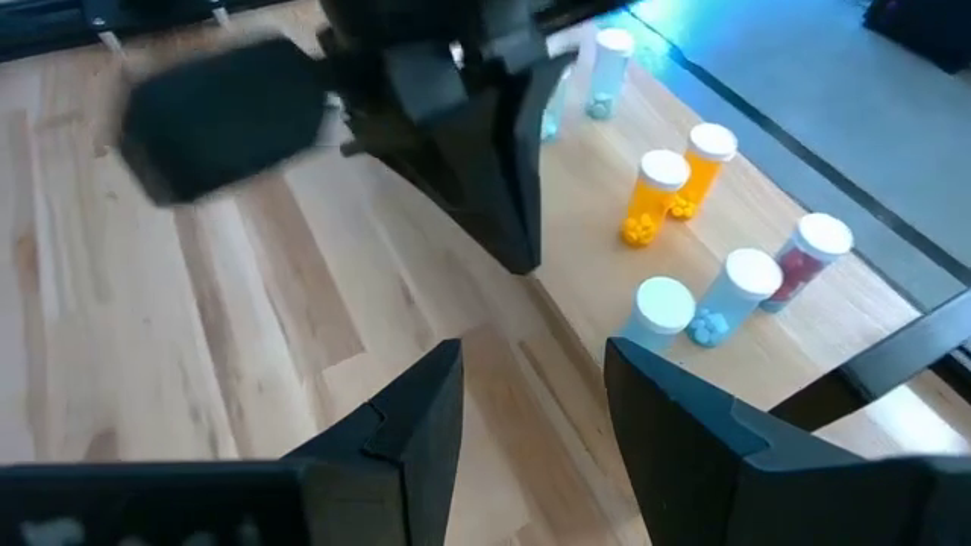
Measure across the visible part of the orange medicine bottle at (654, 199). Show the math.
Real span ≈ 2.3 cm
Endpoints: (632, 193), (672, 204)
Span in the image = √((672 − 632)² + (204 − 193)²) = 41 px
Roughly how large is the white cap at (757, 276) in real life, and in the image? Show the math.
Real span ≈ 2.6 cm
Endpoints: (736, 250), (771, 294)
Span in the image = √((771 − 736)² + (294 − 250)²) = 56 px
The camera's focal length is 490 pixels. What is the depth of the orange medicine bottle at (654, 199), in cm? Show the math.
Distance = focal length × real span / span in the image = 490 × 2.3 / 41 = 27.5 cm
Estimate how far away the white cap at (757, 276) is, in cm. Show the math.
Distance = focal length × real span / span in the image = 490 × 2.6 / 56 = 22.8 cm
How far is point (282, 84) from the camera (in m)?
0.120
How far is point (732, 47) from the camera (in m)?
2.089
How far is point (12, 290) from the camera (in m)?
0.330
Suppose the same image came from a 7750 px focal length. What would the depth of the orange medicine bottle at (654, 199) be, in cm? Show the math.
Distance = focal length × real span / span in the image = 7750 × 2.3 / 41 = 434.8 cm
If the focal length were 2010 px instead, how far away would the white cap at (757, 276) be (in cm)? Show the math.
Distance = focal length × real span / span in the image = 2010 × 2.6 / 56 = 93.3 cm
